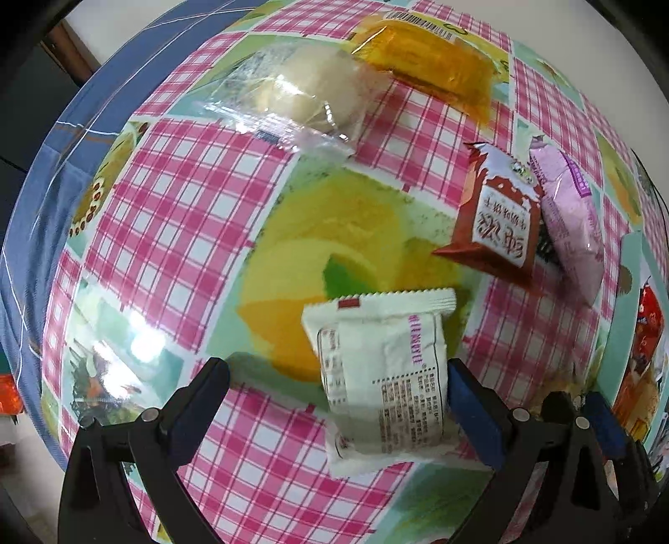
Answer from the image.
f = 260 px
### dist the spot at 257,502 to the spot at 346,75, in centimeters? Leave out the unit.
22.3

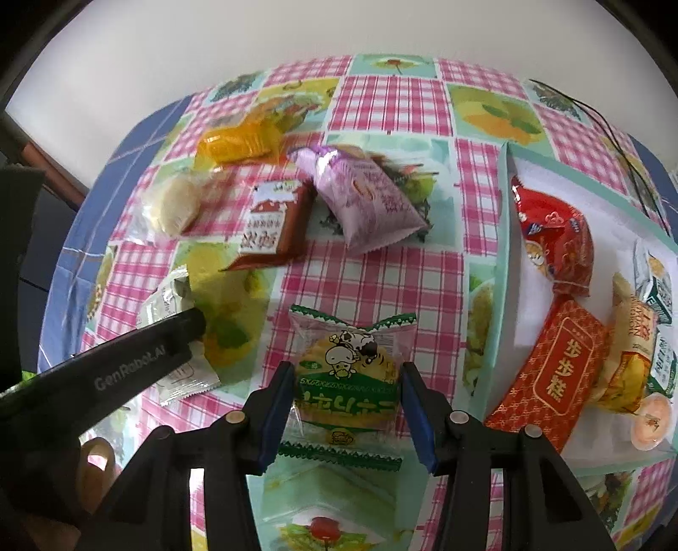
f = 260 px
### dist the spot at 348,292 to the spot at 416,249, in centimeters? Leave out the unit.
5.5

